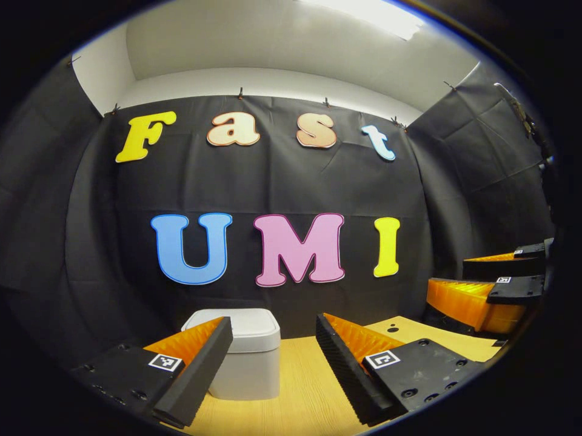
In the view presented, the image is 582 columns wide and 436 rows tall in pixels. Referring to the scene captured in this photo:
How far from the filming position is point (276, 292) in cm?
71.4

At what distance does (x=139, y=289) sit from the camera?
0.586m

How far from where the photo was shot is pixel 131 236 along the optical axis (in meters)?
0.603

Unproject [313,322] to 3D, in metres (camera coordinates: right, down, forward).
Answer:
(0.107, 0.513, 0.726)

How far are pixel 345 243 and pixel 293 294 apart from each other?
1.044 ft

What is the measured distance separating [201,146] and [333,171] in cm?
59.7

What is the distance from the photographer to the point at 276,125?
2.733 ft

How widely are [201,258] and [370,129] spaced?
1149 millimetres

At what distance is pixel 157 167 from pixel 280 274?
29.11 inches

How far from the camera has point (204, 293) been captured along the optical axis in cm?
65.4

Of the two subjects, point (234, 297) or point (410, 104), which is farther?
point (410, 104)

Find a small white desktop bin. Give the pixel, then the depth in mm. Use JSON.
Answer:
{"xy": [248, 357], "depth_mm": 281}

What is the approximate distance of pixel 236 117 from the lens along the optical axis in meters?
0.801

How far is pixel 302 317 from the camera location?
0.721 m

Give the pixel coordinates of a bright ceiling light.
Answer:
(370,11)

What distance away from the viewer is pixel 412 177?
3.004ft

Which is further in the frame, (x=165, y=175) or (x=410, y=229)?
(x=410, y=229)

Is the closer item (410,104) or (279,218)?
(279,218)

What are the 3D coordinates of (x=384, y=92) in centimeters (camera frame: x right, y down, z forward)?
(129.5, -189.1, 183.6)
